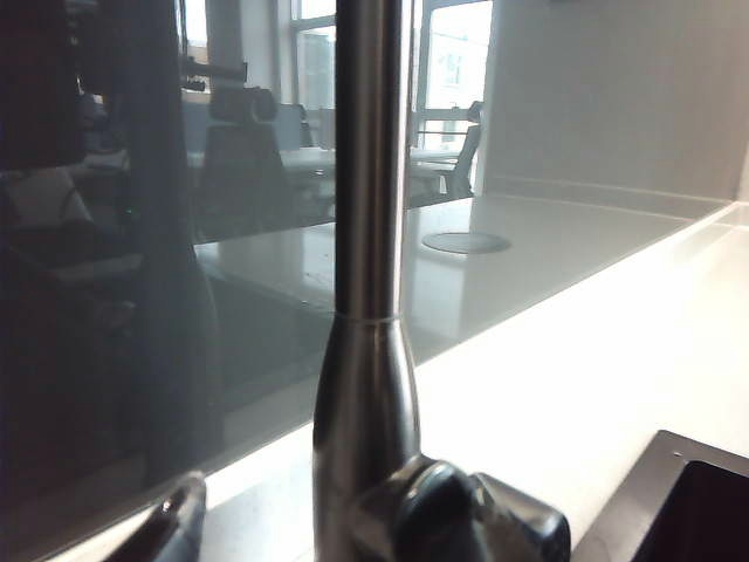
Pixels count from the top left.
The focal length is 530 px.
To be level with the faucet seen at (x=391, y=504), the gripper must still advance 5.3 cm.
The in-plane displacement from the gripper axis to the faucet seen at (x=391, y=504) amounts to 1.1 cm to the right and 6.8 cm down.
